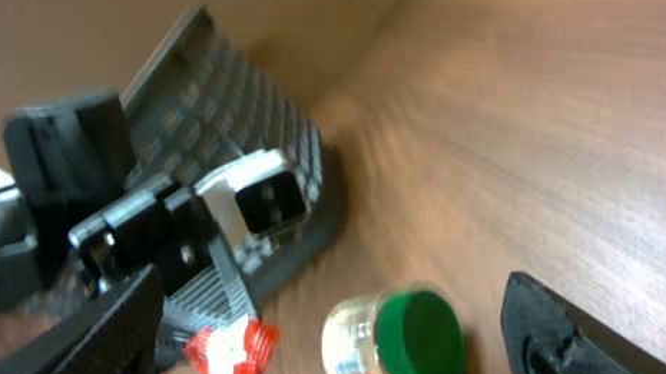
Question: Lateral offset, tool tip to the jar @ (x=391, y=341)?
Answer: From here, 1.5 inches right.

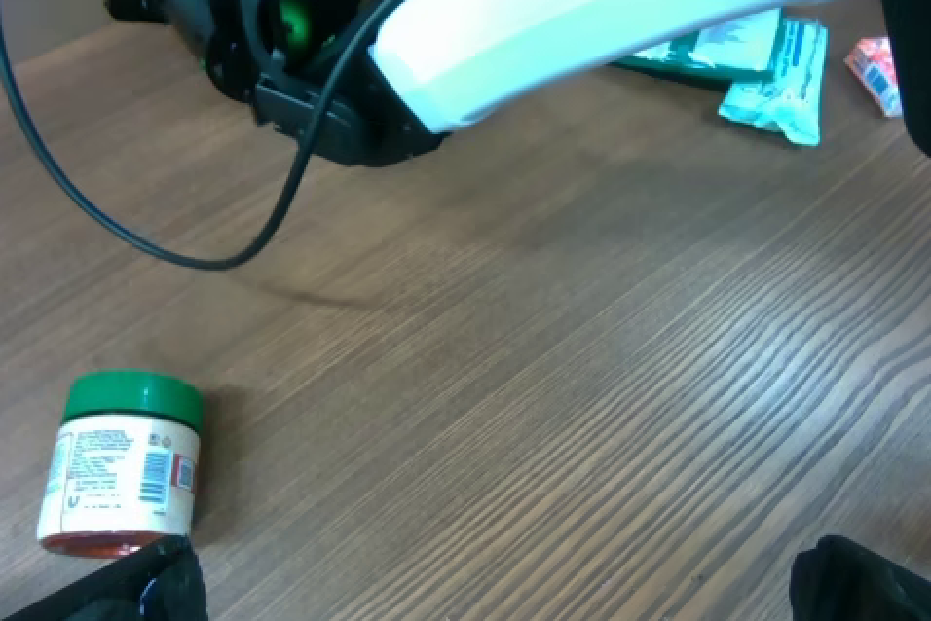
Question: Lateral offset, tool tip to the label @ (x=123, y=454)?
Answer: From here, 7.3 inches left.

